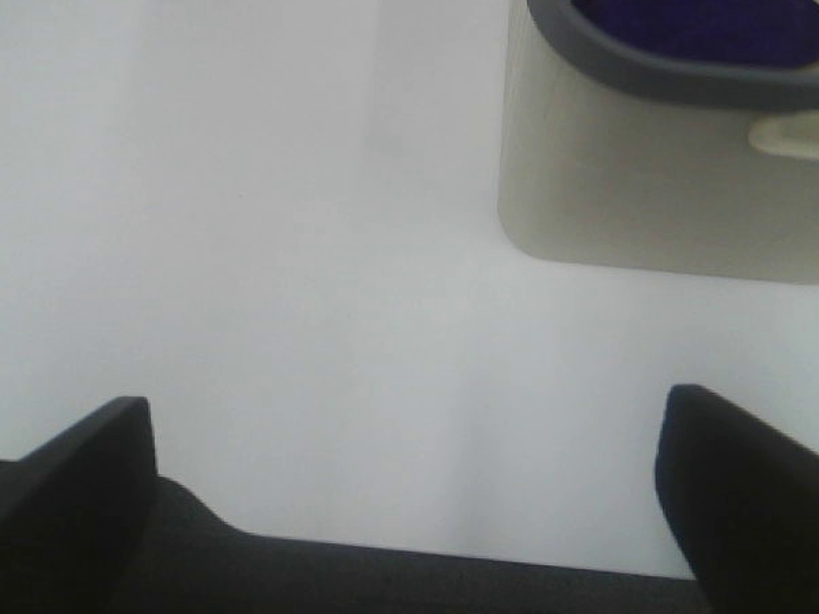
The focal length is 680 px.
Relative to the gripper, the dark blue towel seen at (x=708, y=8) is on the right.
The dark blue towel seen at (x=708, y=8) is at a depth of 0.463 meters.
In the camera picture, the jaws need to travel toward the dark blue towel seen at (x=708, y=8) by going up.
